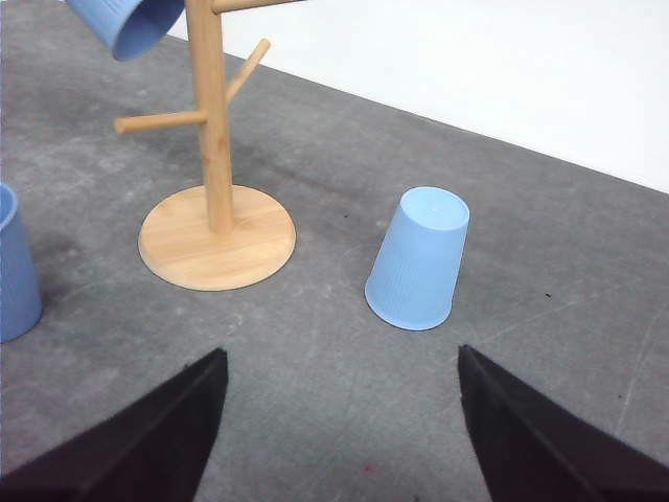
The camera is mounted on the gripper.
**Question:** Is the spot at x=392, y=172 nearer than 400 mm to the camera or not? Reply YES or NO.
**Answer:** NO

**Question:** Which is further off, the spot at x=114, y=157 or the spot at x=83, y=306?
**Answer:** the spot at x=114, y=157

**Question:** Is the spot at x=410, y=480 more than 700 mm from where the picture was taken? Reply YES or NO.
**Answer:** NO

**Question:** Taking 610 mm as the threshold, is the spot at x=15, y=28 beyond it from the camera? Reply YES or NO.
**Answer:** YES

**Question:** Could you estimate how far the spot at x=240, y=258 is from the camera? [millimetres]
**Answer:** 445 mm

